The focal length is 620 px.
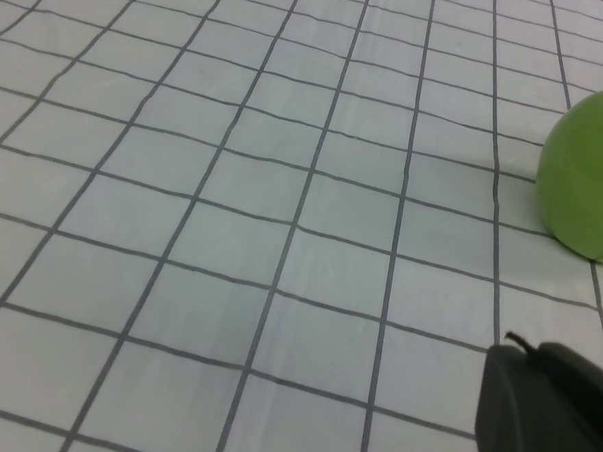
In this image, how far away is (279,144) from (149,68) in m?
0.090

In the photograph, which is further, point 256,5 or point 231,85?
point 256,5

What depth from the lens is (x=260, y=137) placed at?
32.0 centimetres

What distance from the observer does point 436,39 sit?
0.431 meters

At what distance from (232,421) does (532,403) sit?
135 mm

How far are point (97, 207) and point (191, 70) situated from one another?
12.0 cm

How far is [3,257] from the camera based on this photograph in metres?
0.240

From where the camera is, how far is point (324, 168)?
31.2 centimetres

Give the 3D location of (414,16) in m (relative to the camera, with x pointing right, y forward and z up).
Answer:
(0.081, 0.450, 0.150)

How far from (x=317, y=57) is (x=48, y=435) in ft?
0.888

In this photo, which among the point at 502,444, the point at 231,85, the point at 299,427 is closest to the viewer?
the point at 502,444

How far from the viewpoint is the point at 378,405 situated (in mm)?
225

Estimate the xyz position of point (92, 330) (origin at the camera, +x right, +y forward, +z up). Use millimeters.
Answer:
(-76, 225, -38)

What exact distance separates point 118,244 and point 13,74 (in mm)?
130

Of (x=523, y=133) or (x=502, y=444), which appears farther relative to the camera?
(x=523, y=133)

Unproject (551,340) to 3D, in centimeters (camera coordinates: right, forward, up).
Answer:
(10.5, 26.3, -4.8)

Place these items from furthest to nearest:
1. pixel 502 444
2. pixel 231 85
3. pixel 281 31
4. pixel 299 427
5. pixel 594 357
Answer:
pixel 281 31 → pixel 231 85 → pixel 594 357 → pixel 299 427 → pixel 502 444

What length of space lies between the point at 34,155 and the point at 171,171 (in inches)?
2.43

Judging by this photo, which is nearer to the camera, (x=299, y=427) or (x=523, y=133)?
(x=299, y=427)

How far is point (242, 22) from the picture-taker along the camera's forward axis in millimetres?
397

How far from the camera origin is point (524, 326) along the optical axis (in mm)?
265

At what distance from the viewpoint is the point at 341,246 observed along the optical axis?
0.277m

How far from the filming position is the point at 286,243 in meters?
0.272
